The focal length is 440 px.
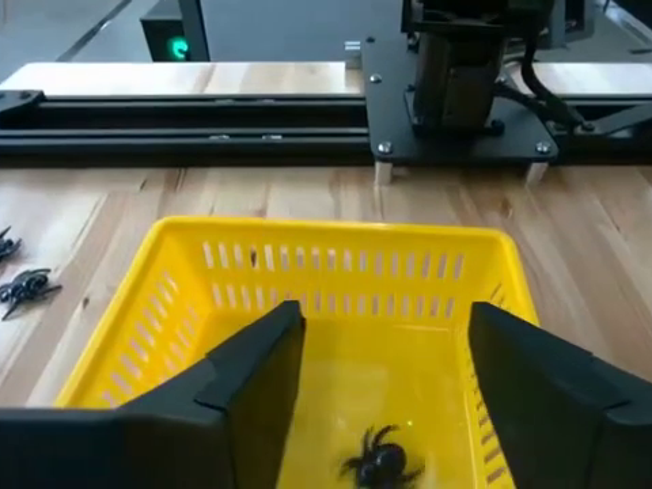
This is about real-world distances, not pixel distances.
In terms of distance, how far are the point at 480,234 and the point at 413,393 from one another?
0.246 feet

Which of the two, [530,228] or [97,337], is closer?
[97,337]

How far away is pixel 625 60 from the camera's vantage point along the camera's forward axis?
2.525 metres

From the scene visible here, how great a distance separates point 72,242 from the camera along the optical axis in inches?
10.67

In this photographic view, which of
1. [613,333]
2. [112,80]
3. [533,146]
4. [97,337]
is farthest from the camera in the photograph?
[112,80]

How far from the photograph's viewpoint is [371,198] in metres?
0.291

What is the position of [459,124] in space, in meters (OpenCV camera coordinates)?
(0.091, -0.082, 0.294)

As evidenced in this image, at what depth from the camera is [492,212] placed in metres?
0.277

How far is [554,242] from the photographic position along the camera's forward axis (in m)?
0.256

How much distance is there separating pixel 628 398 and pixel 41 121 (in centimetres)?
41.5

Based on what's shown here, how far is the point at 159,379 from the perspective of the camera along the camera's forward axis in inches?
7.10

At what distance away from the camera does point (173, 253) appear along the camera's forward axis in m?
0.195

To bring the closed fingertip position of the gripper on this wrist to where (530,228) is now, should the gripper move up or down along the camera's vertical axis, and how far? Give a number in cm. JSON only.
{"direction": "up", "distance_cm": 3.0}

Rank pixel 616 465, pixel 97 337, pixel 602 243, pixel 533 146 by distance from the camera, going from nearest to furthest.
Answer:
pixel 616 465
pixel 97 337
pixel 602 243
pixel 533 146

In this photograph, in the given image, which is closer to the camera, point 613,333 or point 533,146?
point 613,333

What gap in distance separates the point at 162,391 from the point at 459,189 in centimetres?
26.5

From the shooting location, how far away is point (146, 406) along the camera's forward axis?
59 mm

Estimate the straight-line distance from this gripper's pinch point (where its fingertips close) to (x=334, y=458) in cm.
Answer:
9.3

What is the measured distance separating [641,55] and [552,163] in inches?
121.32

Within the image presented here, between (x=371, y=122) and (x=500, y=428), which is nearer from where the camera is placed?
(x=500, y=428)

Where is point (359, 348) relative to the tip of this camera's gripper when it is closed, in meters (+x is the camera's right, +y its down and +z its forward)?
(-0.001, 0.029, 0.099)

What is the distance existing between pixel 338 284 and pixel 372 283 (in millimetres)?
16

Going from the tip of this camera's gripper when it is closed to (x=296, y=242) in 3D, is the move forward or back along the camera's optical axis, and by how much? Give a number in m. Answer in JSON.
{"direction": "forward", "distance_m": 0.085}

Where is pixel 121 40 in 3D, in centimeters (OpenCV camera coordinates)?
(-128.1, -128.7, 283.7)

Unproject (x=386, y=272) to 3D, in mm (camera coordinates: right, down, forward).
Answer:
(28, 13, 198)

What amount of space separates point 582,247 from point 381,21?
107.8 centimetres

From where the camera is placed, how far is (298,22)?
1154mm
